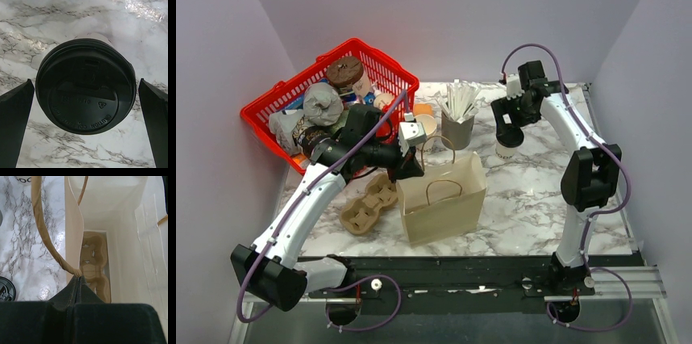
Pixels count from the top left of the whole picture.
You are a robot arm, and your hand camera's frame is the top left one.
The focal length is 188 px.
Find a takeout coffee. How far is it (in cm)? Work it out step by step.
Pixel: (86, 90)
Endpoints: (50, 51), (120, 121)
Apparent span = sqrt((120 - 50)^2 + (121 - 51)^2) = 99 px
Actual span: about 8.6 cm
Distance = focal length * actual span / apparent span = 188 * 8.6 / 99 = 16.3 cm
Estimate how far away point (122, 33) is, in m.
0.256
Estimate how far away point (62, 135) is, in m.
0.323
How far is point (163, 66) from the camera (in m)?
0.271
